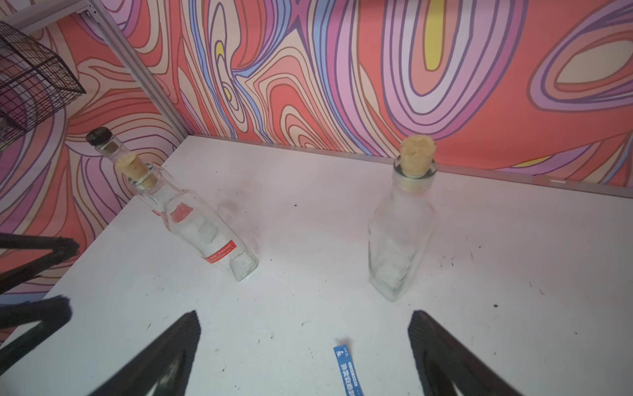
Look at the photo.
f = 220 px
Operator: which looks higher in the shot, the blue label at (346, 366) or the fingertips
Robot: The fingertips are higher in the shot.
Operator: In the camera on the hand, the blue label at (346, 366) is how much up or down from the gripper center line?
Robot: Go 25.9 cm down.
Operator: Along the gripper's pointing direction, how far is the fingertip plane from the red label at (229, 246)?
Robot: About 22.5 cm, forward only.
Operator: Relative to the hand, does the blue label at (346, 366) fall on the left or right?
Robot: For the blue label at (346, 366), it's right.
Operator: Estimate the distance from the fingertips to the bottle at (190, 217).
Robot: Distance is 25.3 cm.
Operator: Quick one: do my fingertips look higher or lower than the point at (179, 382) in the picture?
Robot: In the picture, the fingertips appear higher than the point at (179, 382).
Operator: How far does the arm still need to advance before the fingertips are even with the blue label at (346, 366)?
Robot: 12.3 cm more.
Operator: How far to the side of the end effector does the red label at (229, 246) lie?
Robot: That's 12.5 cm to the left.
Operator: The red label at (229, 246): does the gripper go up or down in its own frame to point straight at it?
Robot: Move down.
